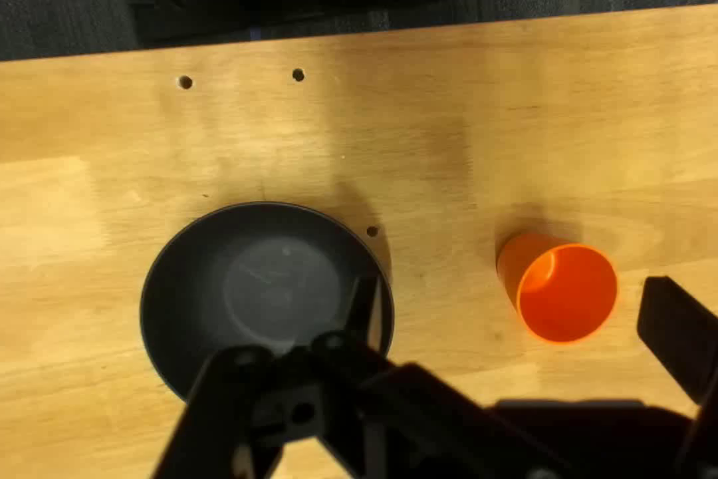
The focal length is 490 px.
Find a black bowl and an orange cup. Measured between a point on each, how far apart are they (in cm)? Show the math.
Black bowl: at (256, 271), depth: about 39.6 cm
Orange cup: at (557, 273), depth: about 42.0 cm
Difference in the image plane: about 25.1 cm
Depth difference = 42.0 - 39.6 = 2.4 cm
Distance = sqrt(difference in the image plane^2 + depth difference^2) = sqrt(25.1^2 + 2.4^2) = 25.2 cm
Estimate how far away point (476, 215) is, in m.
0.41
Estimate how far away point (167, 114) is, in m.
0.36
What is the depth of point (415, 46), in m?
0.37
